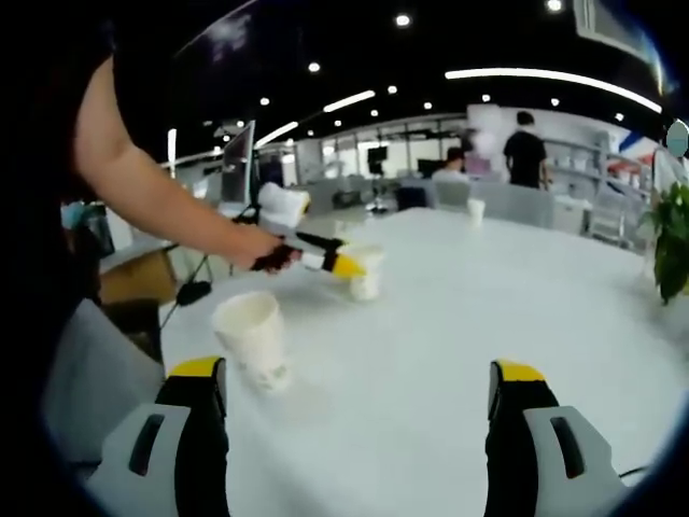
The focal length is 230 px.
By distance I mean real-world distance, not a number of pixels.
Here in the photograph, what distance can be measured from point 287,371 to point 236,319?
81mm

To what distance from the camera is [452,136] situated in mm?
4437

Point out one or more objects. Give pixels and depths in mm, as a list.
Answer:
- small cup (474, 211): 821 mm

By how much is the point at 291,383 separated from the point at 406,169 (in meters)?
5.886

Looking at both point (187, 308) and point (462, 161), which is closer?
point (187, 308)

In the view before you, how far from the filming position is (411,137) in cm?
500.2

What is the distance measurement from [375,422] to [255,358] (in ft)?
0.433

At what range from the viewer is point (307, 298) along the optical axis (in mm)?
417

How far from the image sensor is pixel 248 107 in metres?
3.436

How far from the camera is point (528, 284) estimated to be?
0.371 metres

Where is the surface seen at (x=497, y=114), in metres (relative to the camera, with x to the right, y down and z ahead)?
(2.916, -3.023, 3.260)

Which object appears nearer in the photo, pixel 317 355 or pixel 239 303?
pixel 239 303

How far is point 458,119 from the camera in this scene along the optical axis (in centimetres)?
416.9

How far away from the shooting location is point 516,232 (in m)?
0.699

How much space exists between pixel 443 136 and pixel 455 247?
5.310 metres

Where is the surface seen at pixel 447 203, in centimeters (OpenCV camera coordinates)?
(87.4, -56.2, 200.2)

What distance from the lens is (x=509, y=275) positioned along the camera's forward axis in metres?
0.419

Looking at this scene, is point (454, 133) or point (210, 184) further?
point (210, 184)
